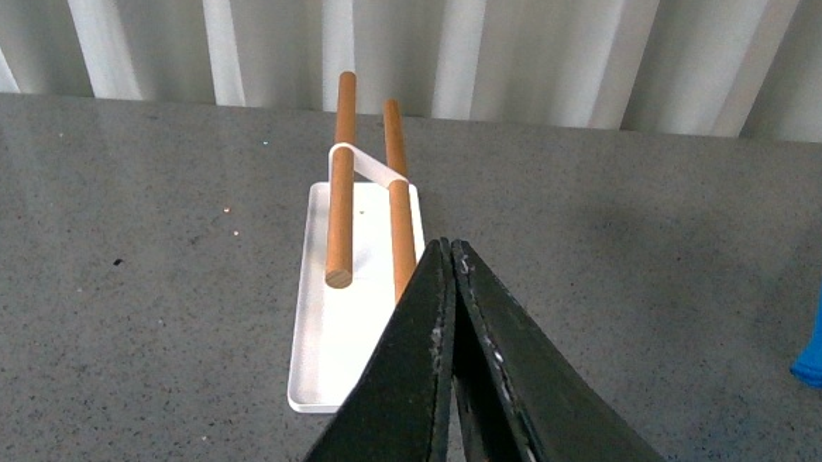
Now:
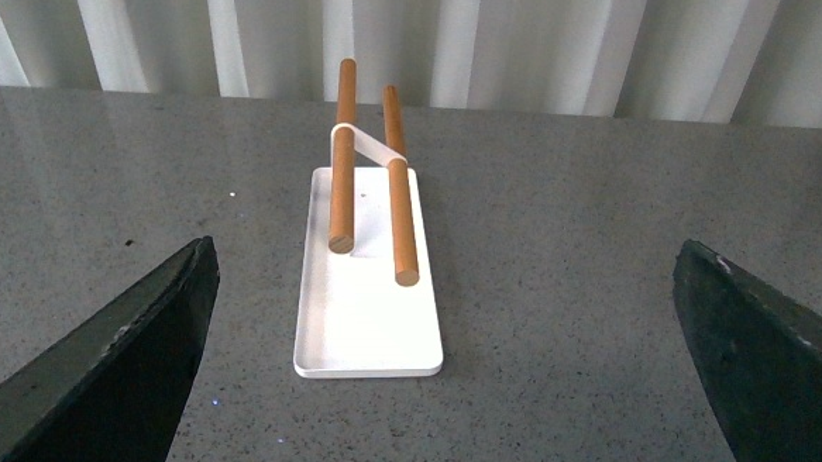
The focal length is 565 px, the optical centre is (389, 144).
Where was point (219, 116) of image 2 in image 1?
[214, 126]
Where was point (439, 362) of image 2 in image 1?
hidden
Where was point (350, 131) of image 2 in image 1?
[349, 152]
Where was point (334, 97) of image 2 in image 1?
[334, 108]
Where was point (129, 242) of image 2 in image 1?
[117, 262]
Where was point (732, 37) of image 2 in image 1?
[744, 50]
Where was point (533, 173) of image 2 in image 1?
[538, 190]
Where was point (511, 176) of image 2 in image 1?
[515, 193]
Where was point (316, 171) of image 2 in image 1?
[314, 186]
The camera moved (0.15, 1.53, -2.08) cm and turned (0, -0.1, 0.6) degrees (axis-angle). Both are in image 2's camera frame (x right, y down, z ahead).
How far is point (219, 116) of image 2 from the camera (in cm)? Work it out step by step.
In image 1: (214, 126)
Lens distortion: small
Corrected for the turn = (214, 126) rotated by (0, 0.1, -0.6) degrees = (215, 128)
Parallax in y = 128 - 116 = 12 px
Pixels from centre = 128 - 144 = -16 px
Depth = (focal length · move down - pixels from centre · move ahead) / parallax = (565 · 1.53 - (-16) · (-2.08)) / 12 = (864.45 - 33.28) / 12 = 831.17 / 12 = 69.3 cm
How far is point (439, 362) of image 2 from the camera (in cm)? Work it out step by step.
In image 1: hidden, so can't triangulate
Depth by eye ≈ 40.0 cm
